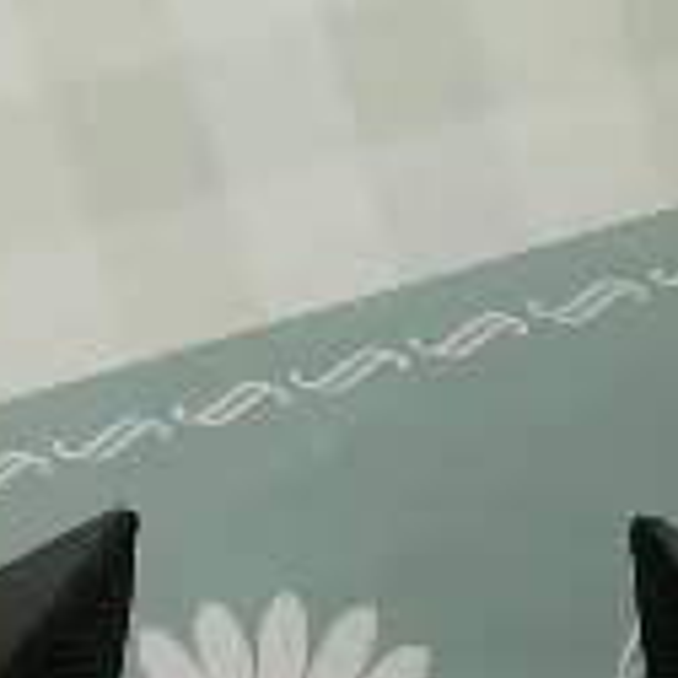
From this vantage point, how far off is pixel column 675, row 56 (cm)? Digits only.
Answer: 34.6
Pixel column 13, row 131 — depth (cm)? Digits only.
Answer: 35.3
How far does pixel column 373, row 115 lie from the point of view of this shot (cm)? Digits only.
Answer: 35.0
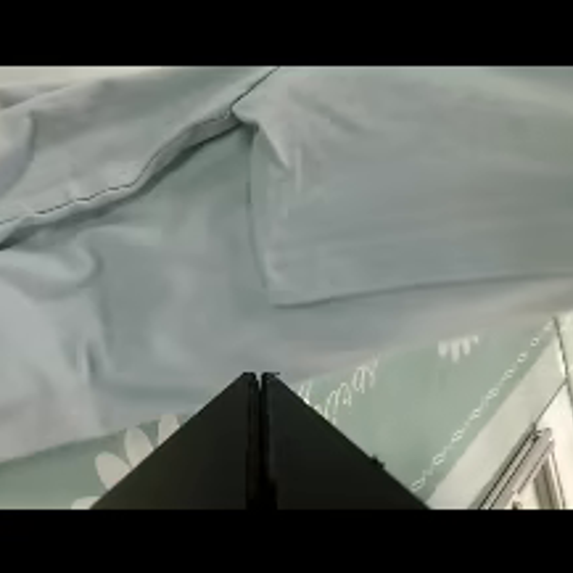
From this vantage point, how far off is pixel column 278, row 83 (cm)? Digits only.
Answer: 38.6
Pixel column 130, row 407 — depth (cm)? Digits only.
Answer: 29.9
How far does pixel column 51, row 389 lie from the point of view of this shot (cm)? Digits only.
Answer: 27.1
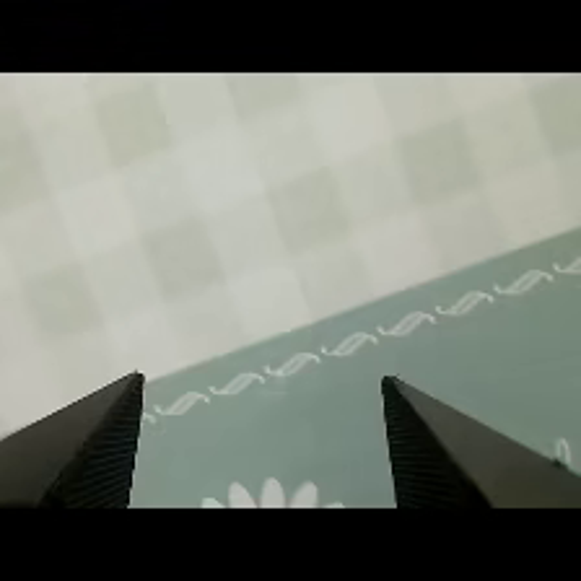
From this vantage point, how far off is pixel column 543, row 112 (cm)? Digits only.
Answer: 34.1
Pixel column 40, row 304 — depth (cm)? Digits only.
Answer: 36.4
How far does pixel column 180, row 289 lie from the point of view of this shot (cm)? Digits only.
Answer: 35.9
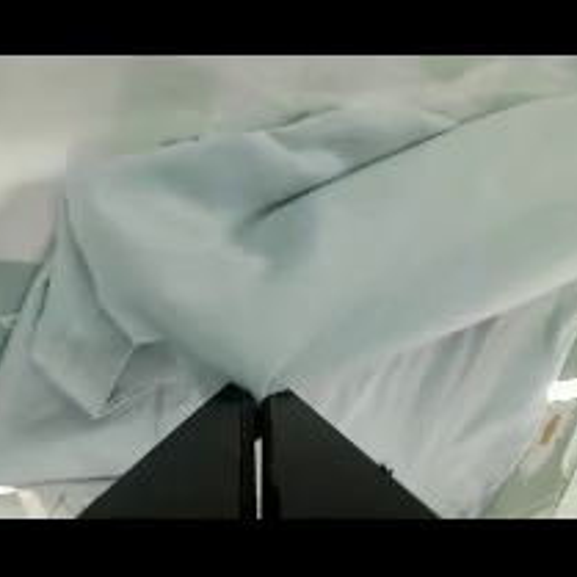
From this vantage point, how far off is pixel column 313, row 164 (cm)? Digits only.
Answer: 29.4
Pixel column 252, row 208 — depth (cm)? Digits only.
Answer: 27.5
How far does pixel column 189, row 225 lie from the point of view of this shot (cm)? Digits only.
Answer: 25.4
